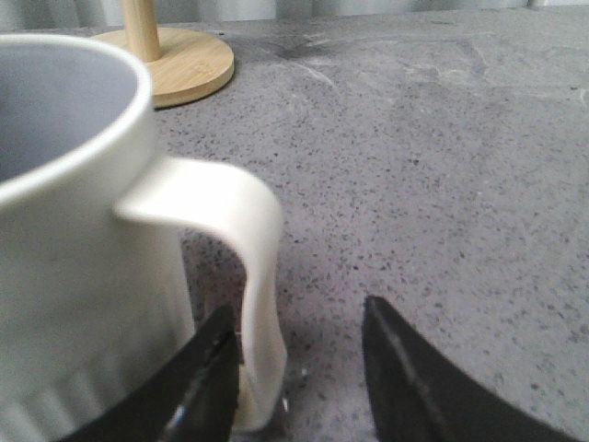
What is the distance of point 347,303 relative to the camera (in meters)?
0.161

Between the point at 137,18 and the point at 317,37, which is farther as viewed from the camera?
the point at 317,37

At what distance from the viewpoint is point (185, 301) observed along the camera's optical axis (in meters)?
0.138

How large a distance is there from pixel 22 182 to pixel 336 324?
0.357ft

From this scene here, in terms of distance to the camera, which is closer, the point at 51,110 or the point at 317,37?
the point at 51,110

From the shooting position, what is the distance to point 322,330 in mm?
152

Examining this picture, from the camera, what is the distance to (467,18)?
441 millimetres

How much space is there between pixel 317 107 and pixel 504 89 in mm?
128

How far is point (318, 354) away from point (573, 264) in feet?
0.352

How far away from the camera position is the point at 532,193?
0.212 meters

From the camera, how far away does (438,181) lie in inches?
8.72

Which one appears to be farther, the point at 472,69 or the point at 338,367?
the point at 472,69

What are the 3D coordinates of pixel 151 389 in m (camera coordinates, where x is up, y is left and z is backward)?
(-0.030, 0.025, -0.077)

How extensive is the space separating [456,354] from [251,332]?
8.0cm

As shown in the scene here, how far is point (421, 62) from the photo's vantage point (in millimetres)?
349

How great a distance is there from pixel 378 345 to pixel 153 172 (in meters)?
0.059

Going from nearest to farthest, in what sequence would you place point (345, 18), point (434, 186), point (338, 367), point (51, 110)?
point (51, 110), point (338, 367), point (434, 186), point (345, 18)

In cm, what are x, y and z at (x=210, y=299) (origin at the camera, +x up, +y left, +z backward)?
(-3.1, 3.1, -16.1)

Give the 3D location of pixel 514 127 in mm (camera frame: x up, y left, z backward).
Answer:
(49, -126, -264)

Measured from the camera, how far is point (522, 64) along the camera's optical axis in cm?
34.0

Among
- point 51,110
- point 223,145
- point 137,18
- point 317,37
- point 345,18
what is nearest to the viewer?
point 51,110

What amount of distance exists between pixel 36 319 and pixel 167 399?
0.029m

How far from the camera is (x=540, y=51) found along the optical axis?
0.363m
